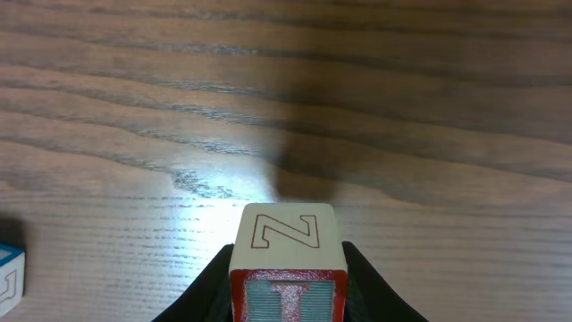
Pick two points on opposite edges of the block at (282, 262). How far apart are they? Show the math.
Real span ≈ 3.0 cm
Opposite edges: (231, 262), (345, 262)
Span in pixels = 345 - 231 = 114 px
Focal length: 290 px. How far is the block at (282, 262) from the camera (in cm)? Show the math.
Depth = focal length * real span / span in pixels = 290 * 3.0 / 114 = 7.6 cm
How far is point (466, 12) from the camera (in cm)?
10.5
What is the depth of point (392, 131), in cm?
11.7
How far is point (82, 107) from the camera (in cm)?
12.3
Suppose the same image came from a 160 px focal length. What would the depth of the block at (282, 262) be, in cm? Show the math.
Depth = focal length * real span / span in pixels = 160 * 3.0 / 114 = 4.2 cm
